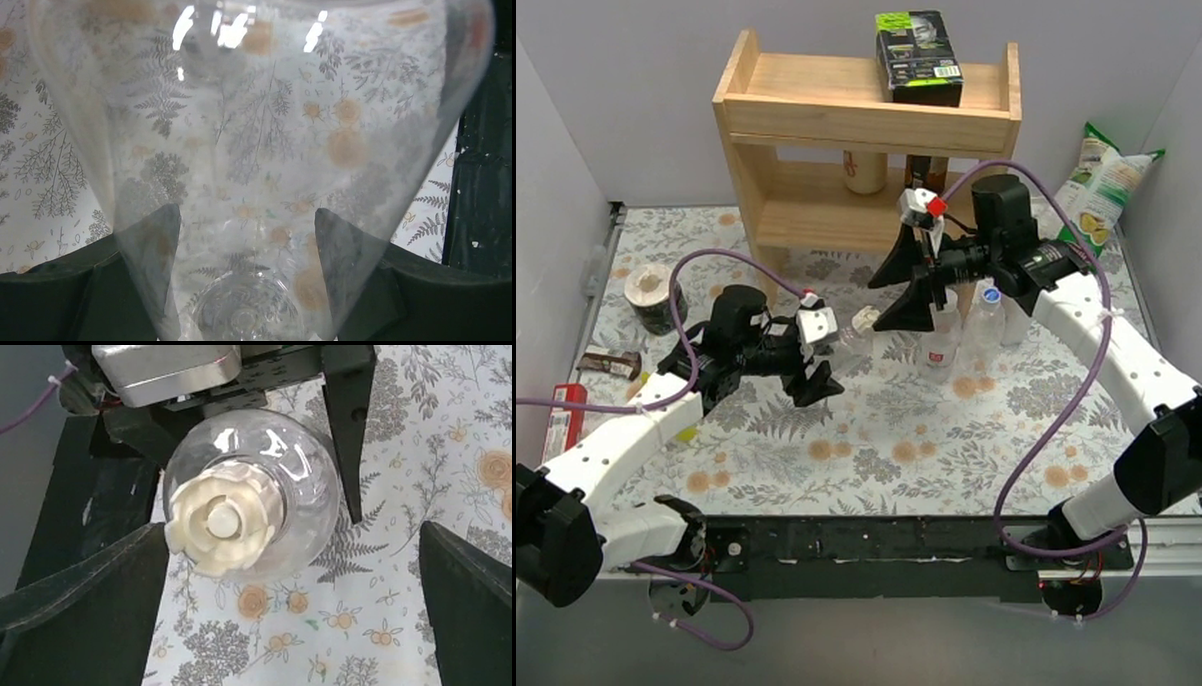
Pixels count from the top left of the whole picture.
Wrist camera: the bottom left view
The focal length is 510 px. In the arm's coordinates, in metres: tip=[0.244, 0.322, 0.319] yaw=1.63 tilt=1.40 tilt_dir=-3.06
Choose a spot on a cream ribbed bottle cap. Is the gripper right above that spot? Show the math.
Cream ribbed bottle cap: pixel (222, 521)
Spot straight below the gripper: (353, 680)
Gap right in the picture ~ -0.019 m
Gap up in the picture ~ 0.002 m
Picture right, in the arm's axes = (cos(yaw), sin(yaw)) = (cos(1.63), sin(1.63)) = (-0.059, 0.998)
Picture up, in the arm's axes = (-sin(yaw), cos(yaw)) = (-0.998, -0.059)
Move = gap right * picture right + gap up * picture up = -0.019 * (-0.059, 0.998) + 0.002 * (-0.998, -0.059) = (-0.001, -0.019) m
Goal = tip + move = (0.244, 0.322) + (-0.001, -0.019) = (0.243, 0.303) m
Distance to move = sqrt((-0.001)**2 + (-0.019)**2) = 0.019 m
Lined up (within 0.02 m)? 0.019 < 0.02, so yes
